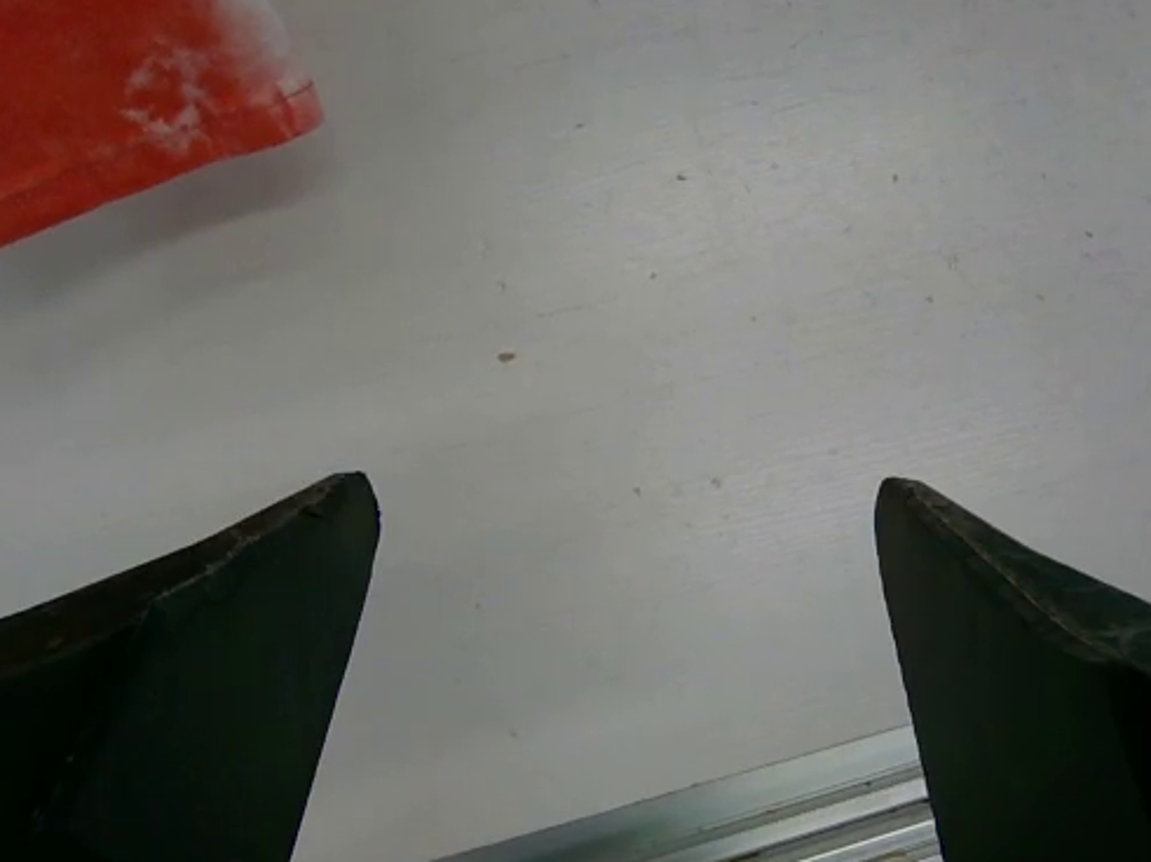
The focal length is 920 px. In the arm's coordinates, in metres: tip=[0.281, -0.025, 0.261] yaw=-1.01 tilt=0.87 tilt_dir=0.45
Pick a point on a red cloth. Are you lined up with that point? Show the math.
Red cloth: at (106, 45)
Going straight down, the gripper lands at: (569, 419)
Error right in the image ≈ -0.141 m
Error up in the image ≈ 0.117 m
Image right, in the arm's axes = (cos(yaw), sin(yaw)) = (cos(-1.01), sin(-1.01)) = (0.532, -0.847)
Image up, in the arm's axes = (-sin(yaw), cos(yaw)) = (0.847, 0.532)
Move = error right · image right + error up · image up = -0.141 · (0.532, -0.847) + 0.117 · (0.847, 0.532) = (0.024, 0.182) m
Goal = tip + move = (0.281, -0.025) + (0.024, 0.182) = (0.305, 0.157) m
Length of the move = √(0.024² + 0.182²) = 0.184 m
Lined up (within 0.02 m)? 0.184 ≥ 0.02, so no
